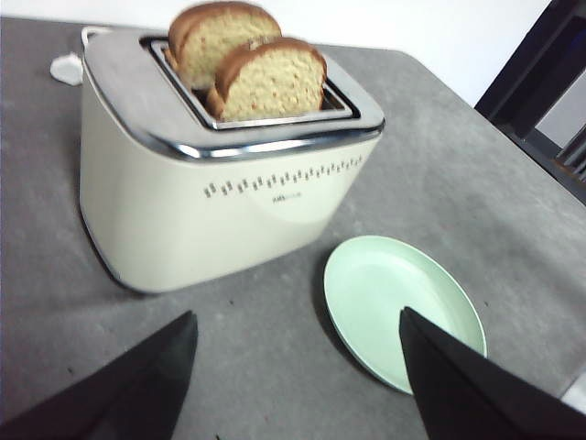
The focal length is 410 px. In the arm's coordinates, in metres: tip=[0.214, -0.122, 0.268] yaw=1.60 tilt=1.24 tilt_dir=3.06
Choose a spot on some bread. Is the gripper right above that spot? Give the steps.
Bread: pixel (272, 82)
Going straight down, the gripper lands: below the picture
Error right in the picture ≈ -0.012 m
Error up in the picture ≈ 0.244 m
Picture right, in the arm's axes = (cos(yaw), sin(yaw)) = (cos(1.60), sin(1.60)) = (-0.029, 1.000)
Picture up, in the arm's axes = (-sin(yaw), cos(yaw)) = (-1.000, -0.029)
Move = error right * picture right + error up * picture up = -0.012 * (-0.029, 1.000) + 0.244 * (-1.000, -0.029) = (-0.244, -0.019) m
Goal = tip + move = (0.214, -0.122) + (-0.244, -0.019) = (-0.030, -0.141) m
Distance to move = sqrt((-0.244)^2 + (-0.019)^2) = 0.245 m
Lined up (within 0.02 m)? 0.245 >= 0.02, so no
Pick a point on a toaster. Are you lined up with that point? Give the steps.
Toaster: pixel (211, 192)
Going straight down, the gripper lands: below the picture
Error right in the picture ≈ -0.037 m
Error up in the picture ≈ 0.166 m
Picture right, in the arm's axes = (cos(yaw), sin(yaw)) = (cos(1.60), sin(1.60)) = (-0.029, 1.000)
Picture up, in the arm's axes = (-sin(yaw), cos(yaw)) = (-1.000, -0.029)
Move = error right * picture right + error up * picture up = -0.037 * (-0.029, 1.000) + 0.166 * (-1.000, -0.029) = (-0.165, -0.042) m
Goal = tip + move = (0.214, -0.122) + (-0.165, -0.042) = (0.049, -0.164) m
Distance to move = sqrt((-0.165)^2 + (-0.042)^2) = 0.170 m
Lined up (within 0.02 m)? 0.170 >= 0.02, so no
